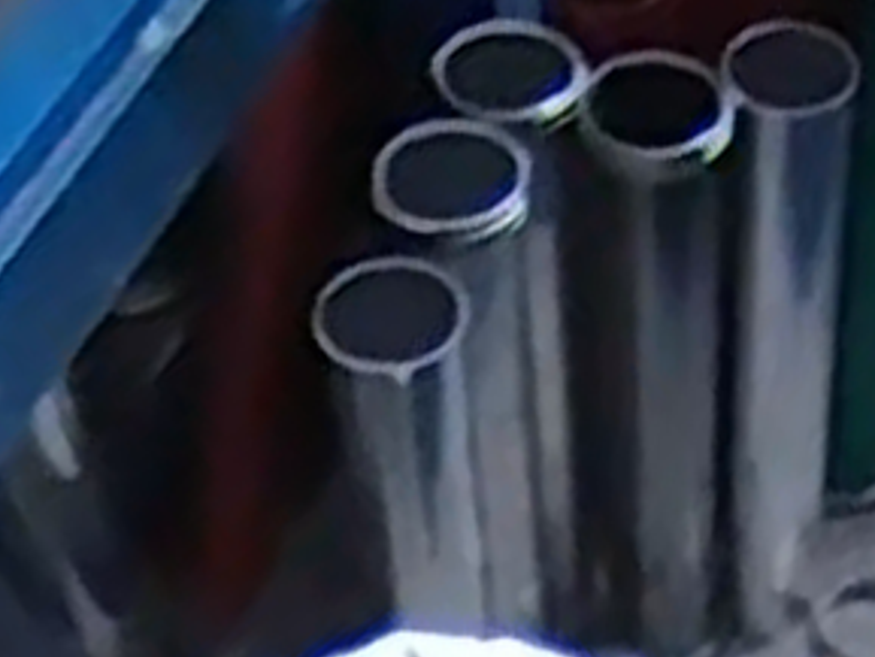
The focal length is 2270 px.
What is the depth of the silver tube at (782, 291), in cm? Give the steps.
Edge pixels: (778, 17), (778, 630)
Physical size ≈ 27.0 cm
Size in the image = 630 - 17 = 613 px
Distance from the camera = focal length · physical size / size in the image = 2270 · 27.0 / 613 = 100.0 cm
